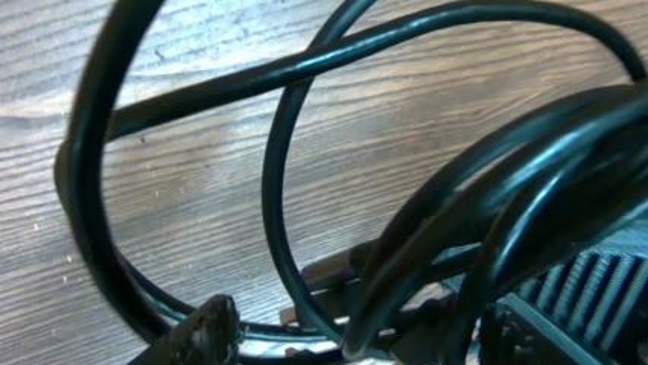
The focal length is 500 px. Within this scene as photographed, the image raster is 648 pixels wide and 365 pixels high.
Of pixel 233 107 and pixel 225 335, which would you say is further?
pixel 233 107

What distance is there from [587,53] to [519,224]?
1.028 ft

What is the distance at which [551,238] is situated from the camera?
0.287 ft

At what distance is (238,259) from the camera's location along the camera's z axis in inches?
11.48

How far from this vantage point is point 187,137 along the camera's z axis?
276mm

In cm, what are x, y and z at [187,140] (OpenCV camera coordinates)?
(-7.4, -2.3, 27.6)

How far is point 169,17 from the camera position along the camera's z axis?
0.867 feet

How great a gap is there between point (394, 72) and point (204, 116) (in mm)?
116

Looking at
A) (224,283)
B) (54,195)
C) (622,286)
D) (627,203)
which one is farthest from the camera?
(224,283)

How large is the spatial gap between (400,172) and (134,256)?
0.524 feet

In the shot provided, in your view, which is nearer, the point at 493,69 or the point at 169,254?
the point at 169,254

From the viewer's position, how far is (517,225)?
0.08m

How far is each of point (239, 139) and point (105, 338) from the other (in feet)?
0.42

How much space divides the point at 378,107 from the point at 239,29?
93mm

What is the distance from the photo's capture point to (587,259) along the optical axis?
0.10 m

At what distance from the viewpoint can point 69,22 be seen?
254 mm

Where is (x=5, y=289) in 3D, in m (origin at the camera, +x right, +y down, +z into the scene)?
(-0.159, 0.053, 0.264)

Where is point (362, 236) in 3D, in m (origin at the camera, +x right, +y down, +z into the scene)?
(0.025, 0.033, 0.309)

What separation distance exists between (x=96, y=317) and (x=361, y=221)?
0.504 feet

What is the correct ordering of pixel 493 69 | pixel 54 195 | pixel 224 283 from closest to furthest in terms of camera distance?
1. pixel 54 195
2. pixel 224 283
3. pixel 493 69

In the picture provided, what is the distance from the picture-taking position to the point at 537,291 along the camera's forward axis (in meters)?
0.11

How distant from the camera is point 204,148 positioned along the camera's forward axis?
279mm
